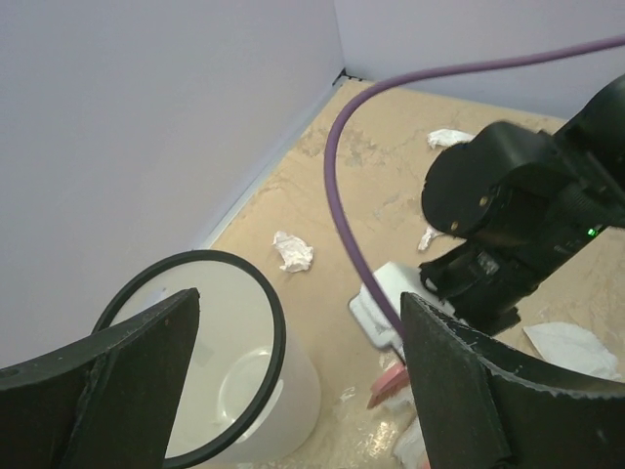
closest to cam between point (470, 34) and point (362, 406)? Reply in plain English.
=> Point (362, 406), I think.
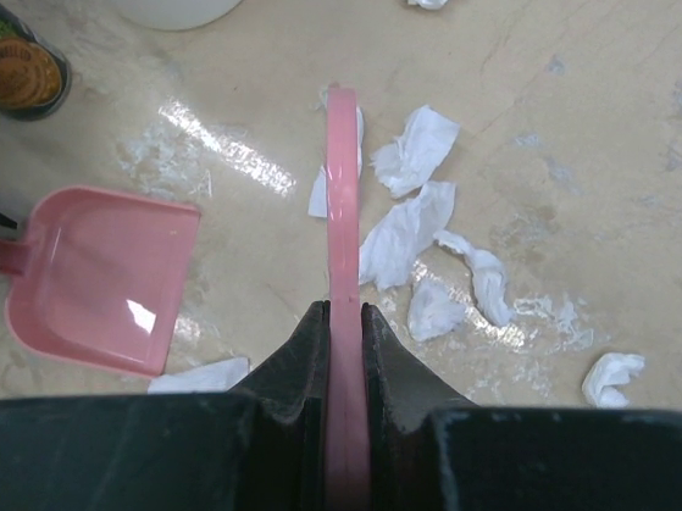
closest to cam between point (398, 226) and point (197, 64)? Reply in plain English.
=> Point (398, 226), I think.
